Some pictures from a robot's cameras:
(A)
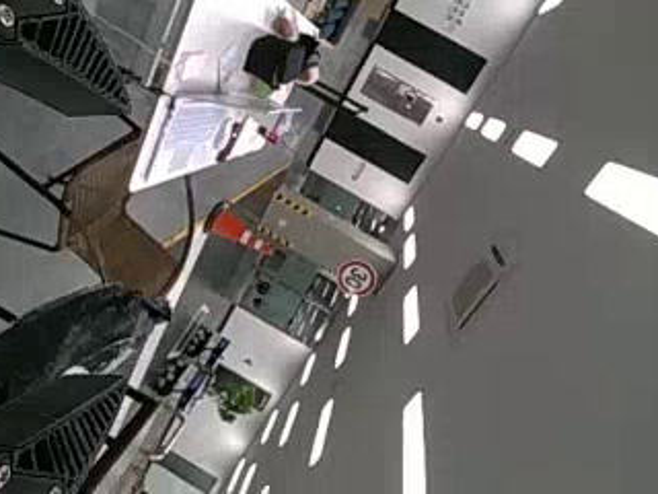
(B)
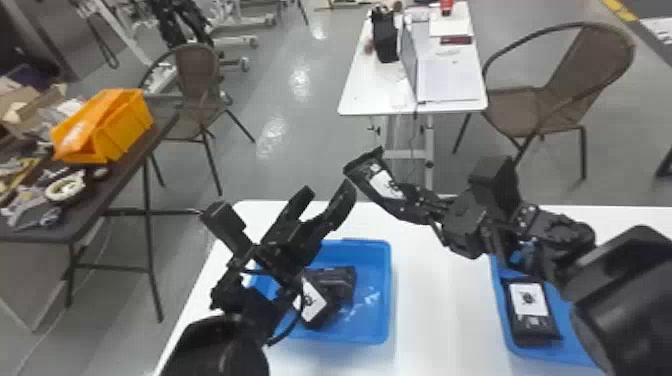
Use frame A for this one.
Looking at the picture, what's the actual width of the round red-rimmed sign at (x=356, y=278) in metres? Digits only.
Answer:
0.46
